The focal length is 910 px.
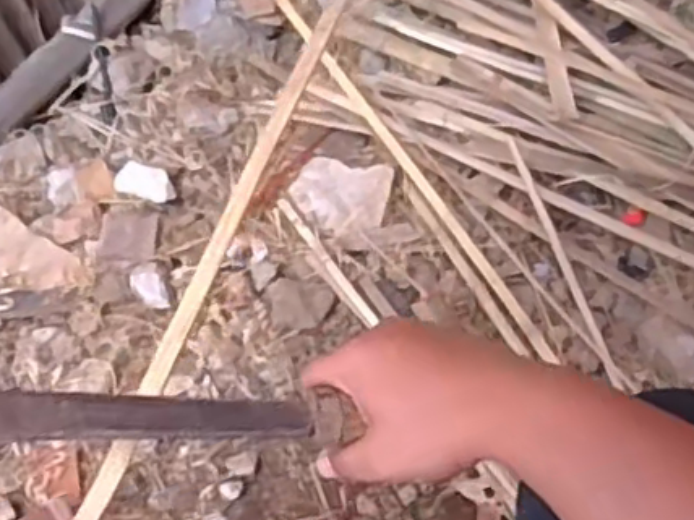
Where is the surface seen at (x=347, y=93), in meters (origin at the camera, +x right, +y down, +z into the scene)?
(0.003, -0.198, 1.091)

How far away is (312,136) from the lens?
1.081 metres

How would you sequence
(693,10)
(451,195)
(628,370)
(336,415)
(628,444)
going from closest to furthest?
(628,444), (336,415), (628,370), (451,195), (693,10)

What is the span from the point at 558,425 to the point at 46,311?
0.665 meters

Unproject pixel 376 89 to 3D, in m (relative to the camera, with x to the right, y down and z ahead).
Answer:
(0.038, -0.203, 1.095)

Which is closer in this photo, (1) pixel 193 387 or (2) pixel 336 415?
(2) pixel 336 415

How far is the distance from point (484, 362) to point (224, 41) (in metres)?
0.811

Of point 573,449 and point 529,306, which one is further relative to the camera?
point 529,306

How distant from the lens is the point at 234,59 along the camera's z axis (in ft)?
3.760

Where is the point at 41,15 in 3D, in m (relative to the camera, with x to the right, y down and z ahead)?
(-0.346, -0.279, 1.093)

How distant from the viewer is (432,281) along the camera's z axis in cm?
99.6

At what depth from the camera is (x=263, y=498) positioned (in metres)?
0.890

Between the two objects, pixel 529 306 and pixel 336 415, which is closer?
pixel 336 415

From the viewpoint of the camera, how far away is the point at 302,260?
100.4 cm

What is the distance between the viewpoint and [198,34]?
3.809 ft

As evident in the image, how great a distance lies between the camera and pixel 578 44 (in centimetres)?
106.4

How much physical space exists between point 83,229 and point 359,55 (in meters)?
0.392

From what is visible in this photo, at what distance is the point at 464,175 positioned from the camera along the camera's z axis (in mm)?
1046

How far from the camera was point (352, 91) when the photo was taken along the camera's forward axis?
108.7 centimetres

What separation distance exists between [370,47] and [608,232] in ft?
1.224

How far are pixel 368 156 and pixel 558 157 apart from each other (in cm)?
21.9

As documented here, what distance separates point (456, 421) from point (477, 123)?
670mm

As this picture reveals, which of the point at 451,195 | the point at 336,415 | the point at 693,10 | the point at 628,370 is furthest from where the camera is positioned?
the point at 693,10
